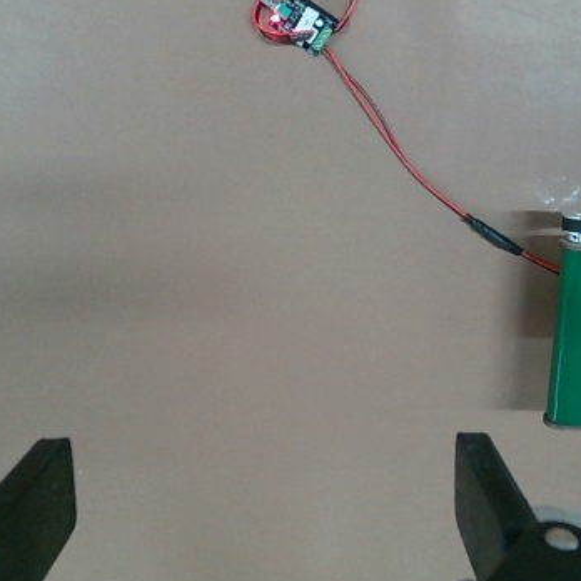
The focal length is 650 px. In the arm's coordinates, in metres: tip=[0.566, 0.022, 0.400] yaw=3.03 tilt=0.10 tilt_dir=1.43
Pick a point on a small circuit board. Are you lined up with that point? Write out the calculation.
Small circuit board: pixel (301, 15)
Where the gripper would land: (298, 189)
Error right in the image ~ 0.005 m
Error up in the image ~ 0.146 m
Image right, in the arm's axes = (cos(yaw), sin(yaw)) = (cos(3.03), sin(3.03)) = (-0.994, 0.111)
Image up, in the arm's axes = (-sin(yaw), cos(yaw)) = (-0.111, -0.994)
Move = error right * image right + error up * image up = 0.005 * (-0.994, 0.111) + 0.146 * (-0.111, -0.994) = (-0.021, -0.145) m
Goal = tip + move = (0.566, 0.022) + (-0.021, -0.145) = (0.545, -0.123) m
Distance to move = sqrt((-0.021)**2 + (-0.145)**2) = 0.147 m
Lined up (within 0.02 m)? 0.147 >= 0.02, so no
